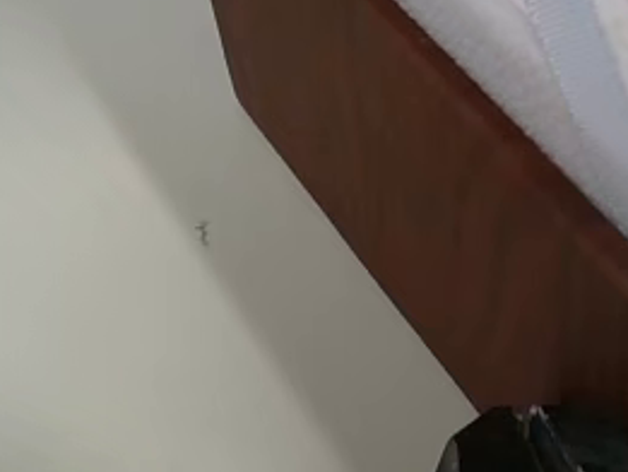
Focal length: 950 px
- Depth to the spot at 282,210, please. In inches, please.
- About 5.7 in.
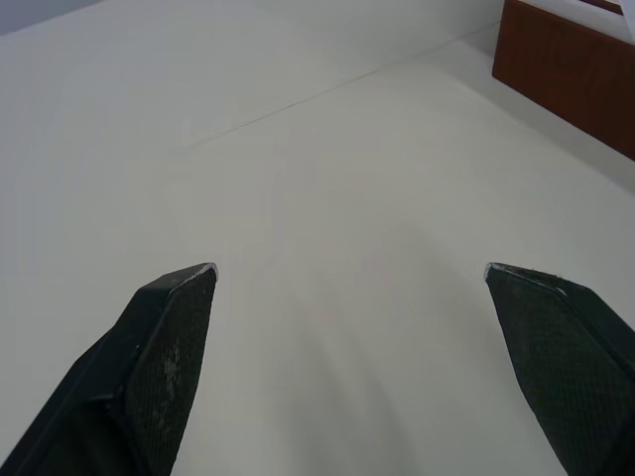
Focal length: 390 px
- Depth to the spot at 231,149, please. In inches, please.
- About 10.6 in.
